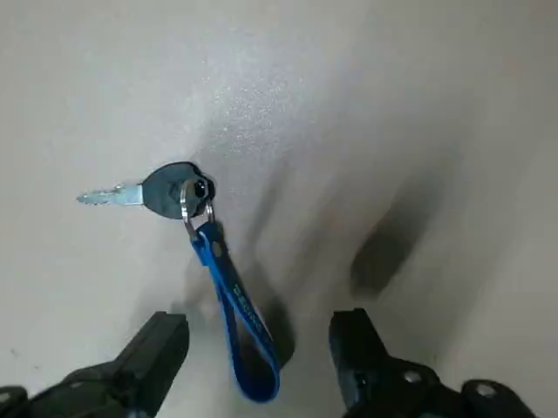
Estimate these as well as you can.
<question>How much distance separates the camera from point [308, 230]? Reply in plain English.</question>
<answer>The camera is 6.9 inches from point [308, 230].</answer>
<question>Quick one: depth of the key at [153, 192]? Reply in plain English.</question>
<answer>Approximately 6.5 inches.</answer>
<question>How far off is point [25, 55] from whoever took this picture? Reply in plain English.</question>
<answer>Depth: 6.2 inches.</answer>
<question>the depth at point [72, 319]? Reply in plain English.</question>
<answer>Approximately 7.0 inches.</answer>
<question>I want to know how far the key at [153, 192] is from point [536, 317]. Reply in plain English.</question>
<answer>Approximately 8.5 inches.</answer>
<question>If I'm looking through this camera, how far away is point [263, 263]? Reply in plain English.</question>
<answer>Depth: 6.9 inches.</answer>
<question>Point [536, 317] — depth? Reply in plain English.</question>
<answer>Somewhere near 7.3 inches.</answer>
